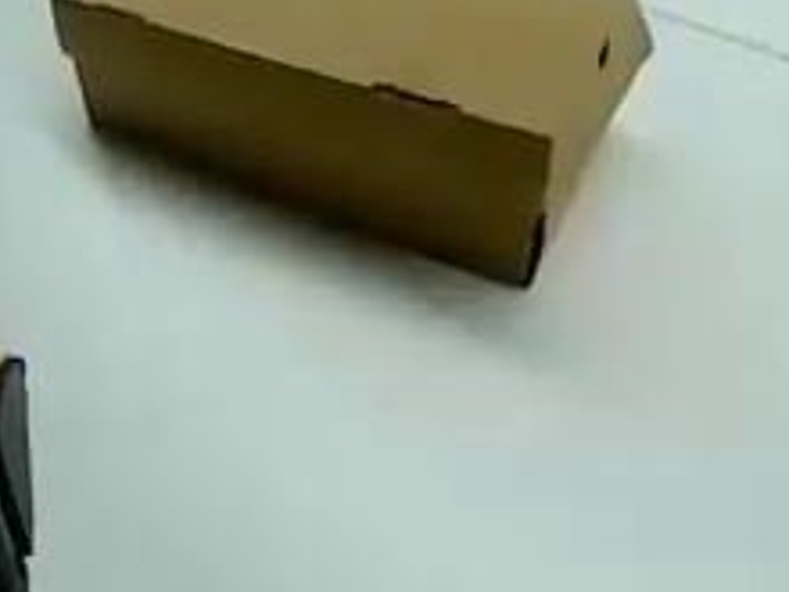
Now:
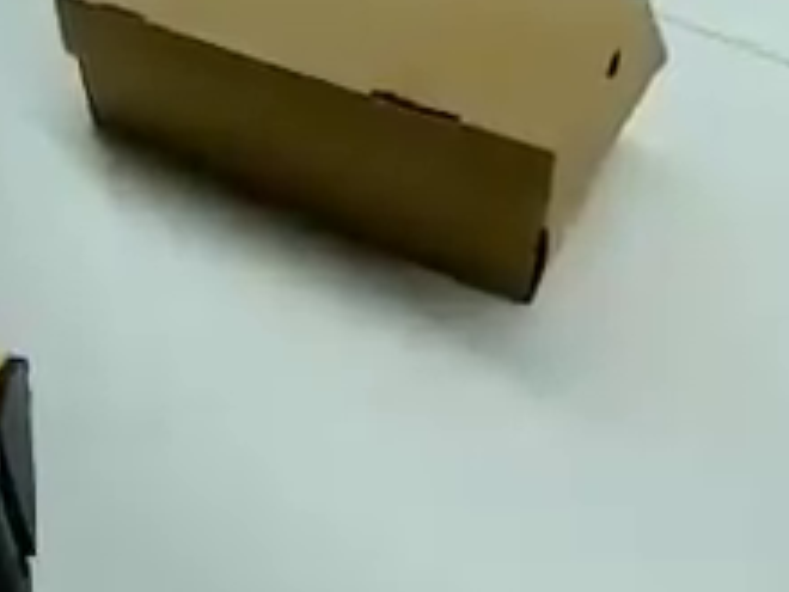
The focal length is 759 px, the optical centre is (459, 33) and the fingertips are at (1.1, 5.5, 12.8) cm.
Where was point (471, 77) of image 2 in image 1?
[466, 69]
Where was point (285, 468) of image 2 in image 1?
[295, 456]
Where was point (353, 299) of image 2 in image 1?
[355, 291]
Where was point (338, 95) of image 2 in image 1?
[340, 88]
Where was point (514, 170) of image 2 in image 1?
[513, 158]
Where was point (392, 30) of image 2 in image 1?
[386, 25]
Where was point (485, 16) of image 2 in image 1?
[479, 10]
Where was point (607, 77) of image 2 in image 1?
[598, 67]
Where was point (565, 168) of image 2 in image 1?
[562, 155]
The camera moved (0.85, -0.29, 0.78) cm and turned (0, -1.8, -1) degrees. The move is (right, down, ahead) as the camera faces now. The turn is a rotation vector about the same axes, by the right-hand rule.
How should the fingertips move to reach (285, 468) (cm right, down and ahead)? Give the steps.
In image 1: (295, 456)
Lens distortion: too large to triangulate
Estimated depth ~ 24.7 cm
Right of the camera ~ -6.6 cm
Down from the camera ~ 16.4 cm
Offset = (right, down, depth) - fingertips = (-6.6, 16.4, 24.7) - (1.1, 5.5, 12.8) = (-7.7, 10.9, 11.9) cm
Is that point where the fingertips would close? no
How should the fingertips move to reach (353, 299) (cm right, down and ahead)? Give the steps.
In image 1: (355, 291)
Lens distortion: small
Without the rotation = (355, 291) rotated by (0, 1.8, 1) degrees = (375, 288)
Disparity in x = 375 - 353 = 22 px
Pixels from centre = 375 - 459 = -84 px
Depth = (focal length * move right - pixels from centre * move ahead) / disparity = (759 * 0.85 - (-84) * 0.78) / 22 = (645.15 - (-65.52)) / 22 = 710.67 / 22 = 32.3 cm
Right of the camera ~ -4.8 cm
Down from the camera ~ 11.9 cm
Offset = (right, down, depth) - fingertips = (-4.8, 11.9, 32.3) - (1.1, 5.5, 12.8) = (-5.9, 6.4, 19.5) cm
Is that point where the fingertips would close? no
